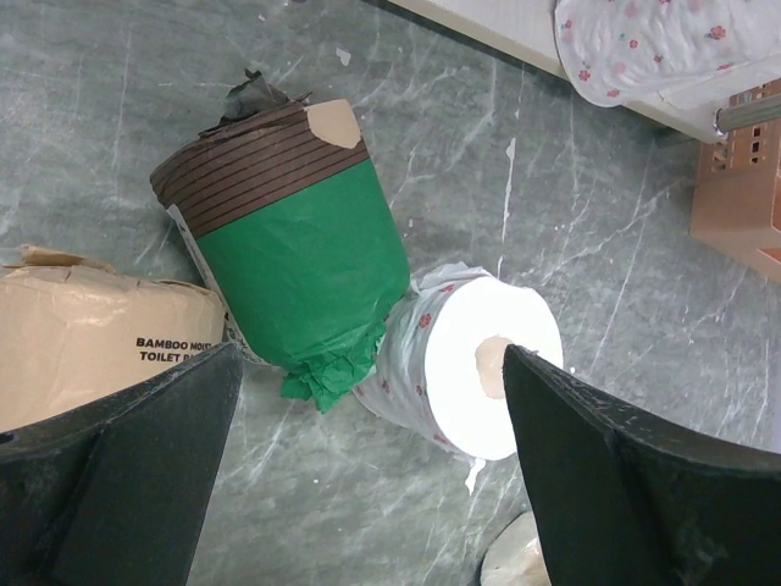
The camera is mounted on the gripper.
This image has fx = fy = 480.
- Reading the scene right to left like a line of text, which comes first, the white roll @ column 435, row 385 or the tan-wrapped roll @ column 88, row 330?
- The white roll.
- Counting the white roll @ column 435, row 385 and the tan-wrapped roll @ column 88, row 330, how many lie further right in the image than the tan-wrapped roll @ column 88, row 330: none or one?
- One.
